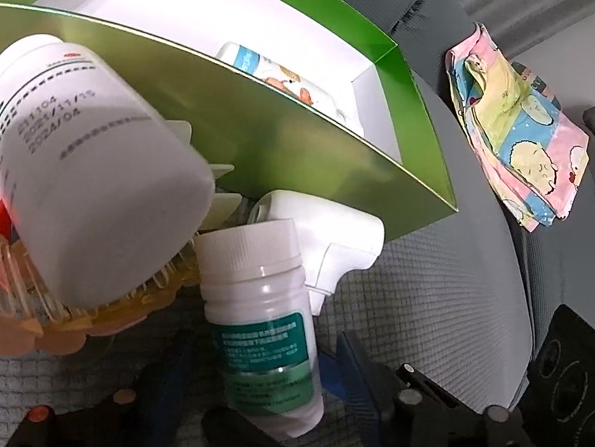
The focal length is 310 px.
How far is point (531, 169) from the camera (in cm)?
59.1
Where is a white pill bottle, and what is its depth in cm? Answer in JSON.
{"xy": [253, 289], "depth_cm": 9.1}
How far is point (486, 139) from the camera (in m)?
0.62
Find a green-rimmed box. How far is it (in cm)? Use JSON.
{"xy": [147, 11], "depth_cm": 16.5}
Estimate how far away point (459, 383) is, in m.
0.24
